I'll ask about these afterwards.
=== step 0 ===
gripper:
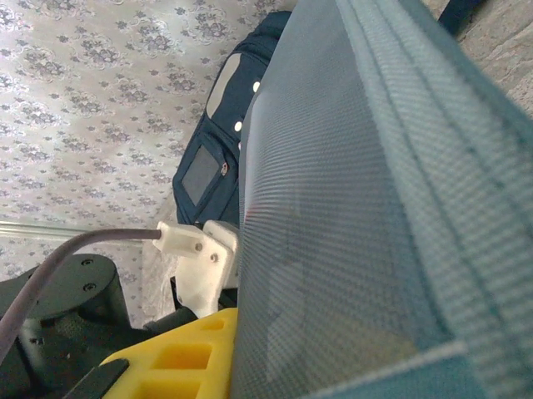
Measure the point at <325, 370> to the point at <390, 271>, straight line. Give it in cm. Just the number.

2.2

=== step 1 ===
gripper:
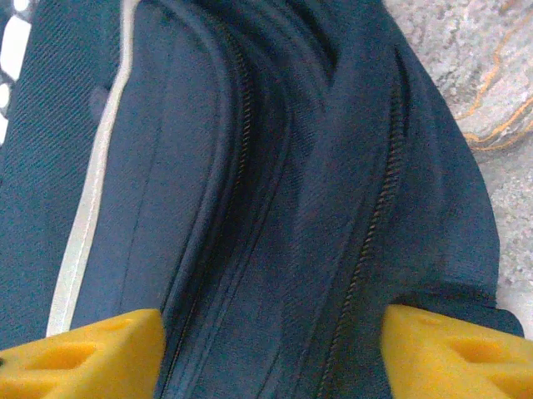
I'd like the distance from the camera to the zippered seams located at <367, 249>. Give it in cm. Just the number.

7.8

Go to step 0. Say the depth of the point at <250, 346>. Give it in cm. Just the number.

7.5

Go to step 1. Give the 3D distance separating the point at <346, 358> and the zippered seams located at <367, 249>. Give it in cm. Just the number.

3.2

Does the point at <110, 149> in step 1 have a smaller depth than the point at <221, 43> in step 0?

Yes.

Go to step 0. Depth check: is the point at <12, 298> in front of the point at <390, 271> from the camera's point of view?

No.

